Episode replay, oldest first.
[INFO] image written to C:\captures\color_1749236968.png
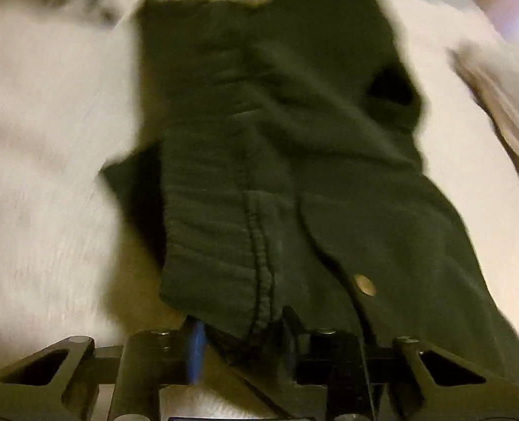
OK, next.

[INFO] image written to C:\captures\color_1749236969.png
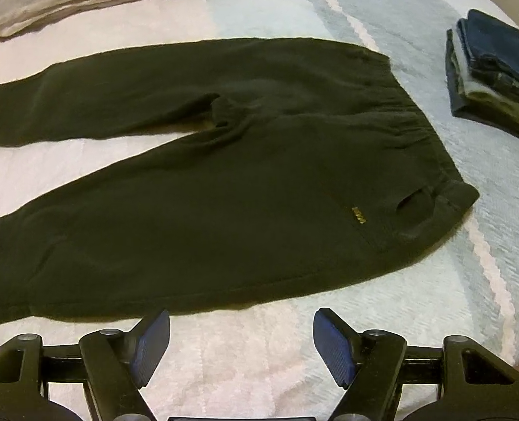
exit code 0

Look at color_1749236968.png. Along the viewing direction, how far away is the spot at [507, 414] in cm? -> ~5.1 cm
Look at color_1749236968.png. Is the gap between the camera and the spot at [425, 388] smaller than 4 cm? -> no
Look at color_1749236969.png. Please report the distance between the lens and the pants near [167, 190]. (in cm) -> ~42.5 cm
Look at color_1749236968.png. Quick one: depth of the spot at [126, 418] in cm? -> ~5.6 cm
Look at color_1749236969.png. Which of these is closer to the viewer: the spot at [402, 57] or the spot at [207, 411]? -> the spot at [207, 411]
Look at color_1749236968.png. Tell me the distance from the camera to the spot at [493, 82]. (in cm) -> ~59.2 cm
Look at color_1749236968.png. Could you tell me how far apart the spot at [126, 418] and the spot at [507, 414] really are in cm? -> ~7.1 cm
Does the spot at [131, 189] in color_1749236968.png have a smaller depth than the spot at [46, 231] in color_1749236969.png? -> yes
